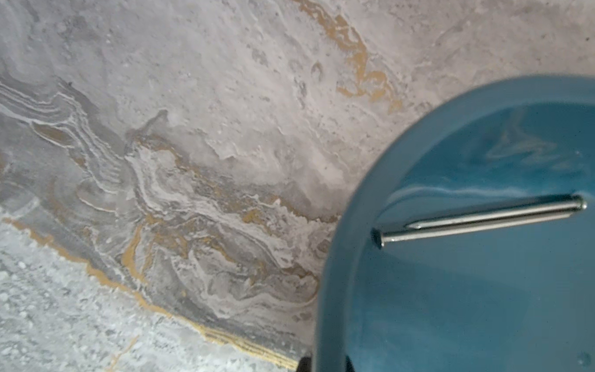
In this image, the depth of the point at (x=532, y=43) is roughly 11.9 cm.
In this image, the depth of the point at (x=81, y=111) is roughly 12.3 cm.
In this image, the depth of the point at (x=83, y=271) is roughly 12.2 cm.
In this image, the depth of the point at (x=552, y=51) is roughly 11.9 cm.
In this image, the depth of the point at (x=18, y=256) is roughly 12.2 cm.
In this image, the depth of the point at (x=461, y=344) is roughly 11.4 cm.
